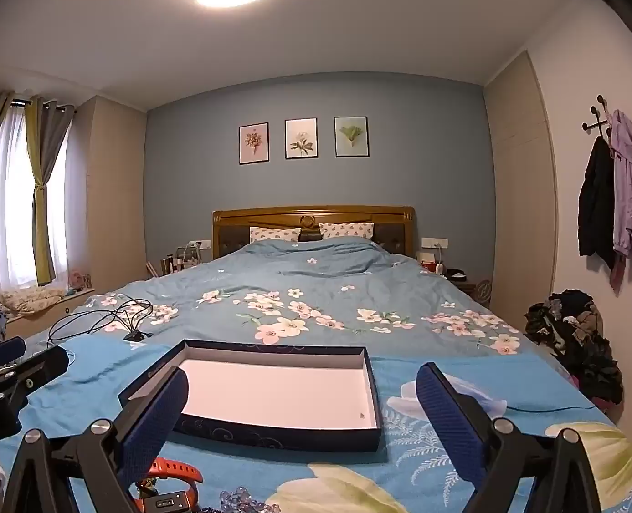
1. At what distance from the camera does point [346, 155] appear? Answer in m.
2.385 metres.
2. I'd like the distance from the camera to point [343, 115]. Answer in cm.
234.1 centimetres.
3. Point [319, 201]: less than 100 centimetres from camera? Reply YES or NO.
NO.
